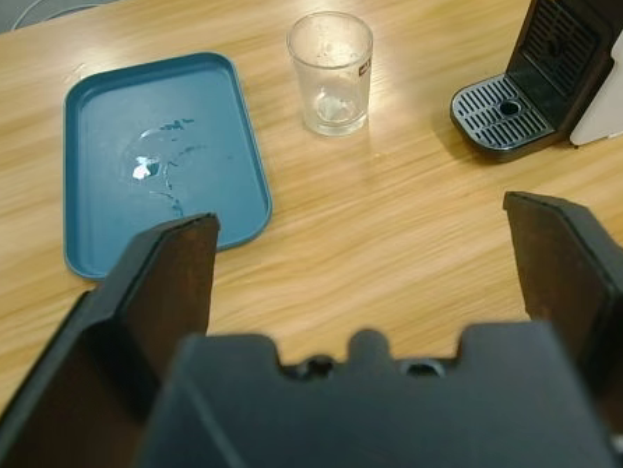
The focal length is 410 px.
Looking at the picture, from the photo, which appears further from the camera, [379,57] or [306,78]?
[379,57]

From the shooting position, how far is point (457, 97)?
0.39 m

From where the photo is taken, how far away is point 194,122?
43.1cm

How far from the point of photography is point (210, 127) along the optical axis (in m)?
0.43

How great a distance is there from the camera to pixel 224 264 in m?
0.35

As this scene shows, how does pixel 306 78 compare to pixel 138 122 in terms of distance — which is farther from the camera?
pixel 138 122

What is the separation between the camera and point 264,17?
50.2cm

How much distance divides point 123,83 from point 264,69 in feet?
0.48

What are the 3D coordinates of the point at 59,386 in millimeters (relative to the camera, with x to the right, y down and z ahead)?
(-39, 24, 69)

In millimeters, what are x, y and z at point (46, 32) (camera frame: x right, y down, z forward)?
(-301, -230, 515)

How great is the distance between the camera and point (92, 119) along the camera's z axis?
444 millimetres

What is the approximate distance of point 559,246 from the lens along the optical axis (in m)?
0.09

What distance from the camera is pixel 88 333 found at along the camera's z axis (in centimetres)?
7.7

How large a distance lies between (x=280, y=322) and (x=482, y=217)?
195mm

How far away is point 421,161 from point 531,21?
0.483 feet

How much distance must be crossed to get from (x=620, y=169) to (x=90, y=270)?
18.83 inches

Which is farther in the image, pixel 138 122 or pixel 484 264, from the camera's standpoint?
pixel 138 122

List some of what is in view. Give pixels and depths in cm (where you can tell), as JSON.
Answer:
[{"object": "tray", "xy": [162, 157], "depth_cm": 41.3}, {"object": "glass", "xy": [330, 73]}]
